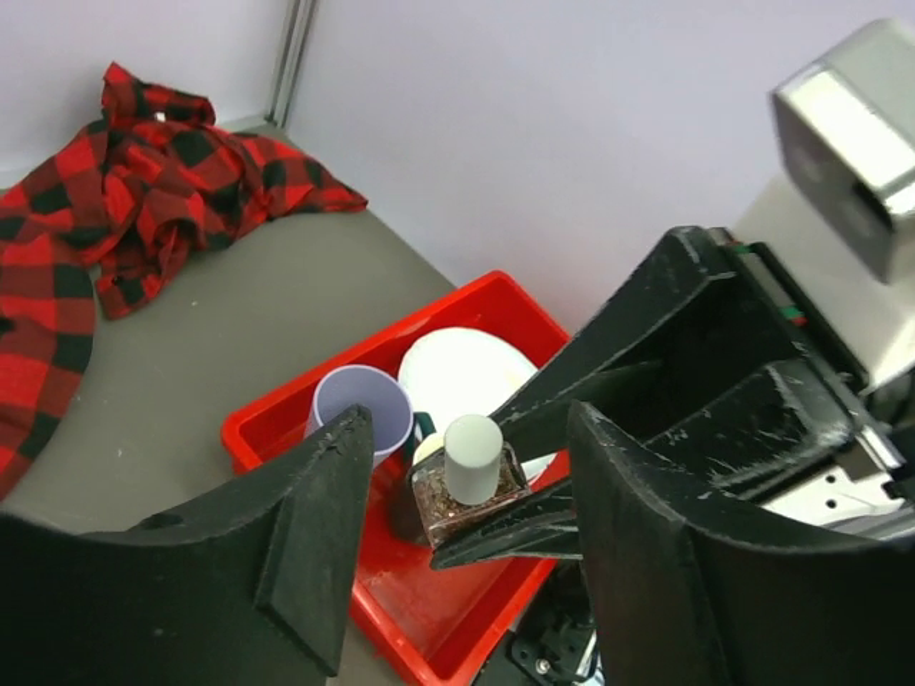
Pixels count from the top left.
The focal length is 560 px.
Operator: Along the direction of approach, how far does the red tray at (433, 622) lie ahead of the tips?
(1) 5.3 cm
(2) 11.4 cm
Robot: (1) 5.3 cm
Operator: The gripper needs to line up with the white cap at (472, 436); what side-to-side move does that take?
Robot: right by 0.1 cm
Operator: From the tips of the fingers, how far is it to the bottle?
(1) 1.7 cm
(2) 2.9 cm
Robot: (1) 1.7 cm
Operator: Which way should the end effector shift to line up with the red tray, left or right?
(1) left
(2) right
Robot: (1) left
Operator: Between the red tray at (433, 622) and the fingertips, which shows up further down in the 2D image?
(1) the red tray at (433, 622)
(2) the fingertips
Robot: (1) the red tray at (433, 622)
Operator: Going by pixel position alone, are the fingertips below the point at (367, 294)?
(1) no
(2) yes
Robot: (2) yes
